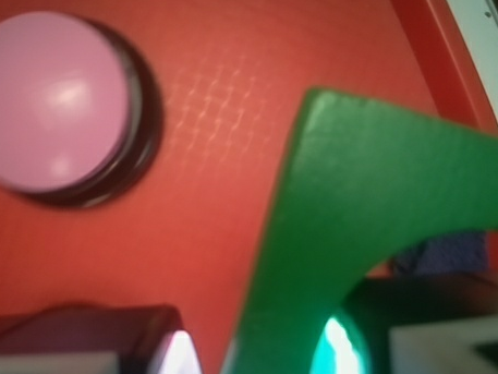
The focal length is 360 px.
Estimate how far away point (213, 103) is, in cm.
16.9
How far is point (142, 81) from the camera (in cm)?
15.2
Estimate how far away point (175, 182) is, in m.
0.170
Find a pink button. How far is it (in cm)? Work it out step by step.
Pixel: (39, 99)
Endpoints: (35, 12), (45, 191)
Apparent size = sqrt((45 - 35)**2 + (191 - 12)**2) = 179 px
True size ~ 7.0 cm
Distance from the camera = focal length * true size / apparent size = 360 * 7.0 / 179 = 14.1 cm
